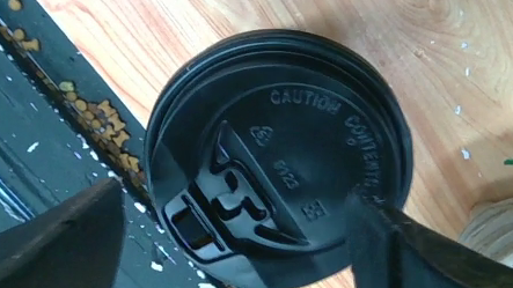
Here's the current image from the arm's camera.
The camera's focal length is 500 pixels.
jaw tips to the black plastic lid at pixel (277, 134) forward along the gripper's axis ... 14 mm.
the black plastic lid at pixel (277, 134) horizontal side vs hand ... Right.
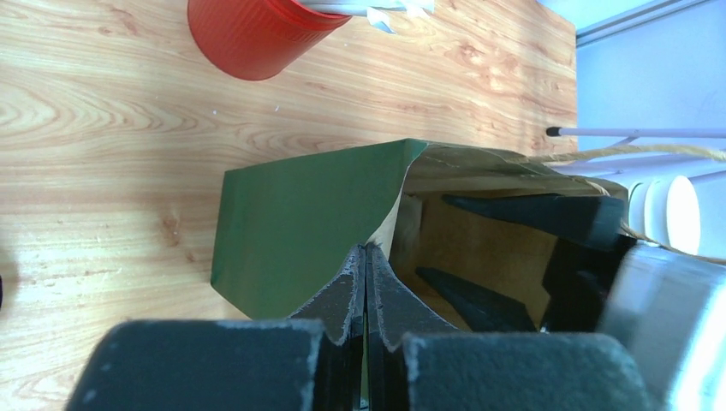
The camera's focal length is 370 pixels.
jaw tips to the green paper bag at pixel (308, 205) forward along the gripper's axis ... 54 mm.
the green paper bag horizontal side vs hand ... Left.
